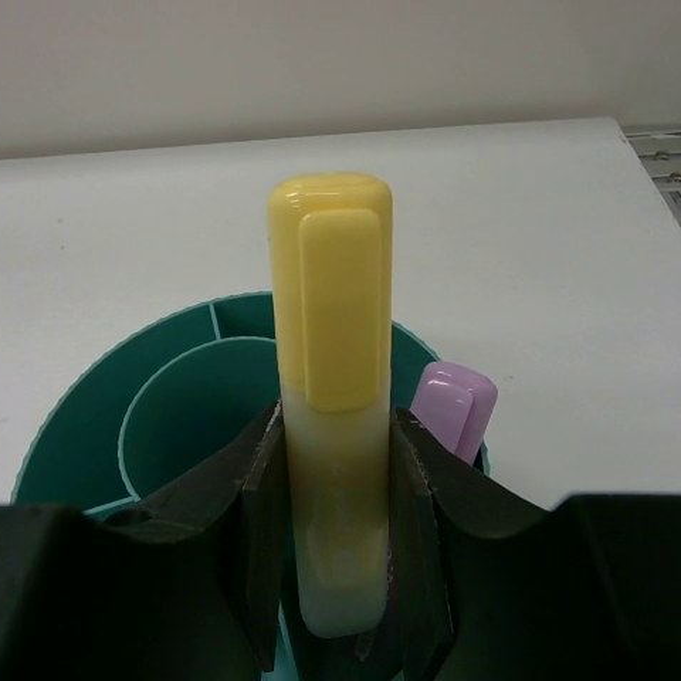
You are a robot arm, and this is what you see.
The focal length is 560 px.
Measure the gap from the fingertips to the purple-capped marker.
a. 0.06 m b. 0.03 m c. 0.02 m
Answer:
b. 0.03 m
Between the round teal plastic organiser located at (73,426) and the yellow plastic highlighter, which lies closer to the gripper fingers?
a. the round teal plastic organiser b. the yellow plastic highlighter
Answer:
b. the yellow plastic highlighter
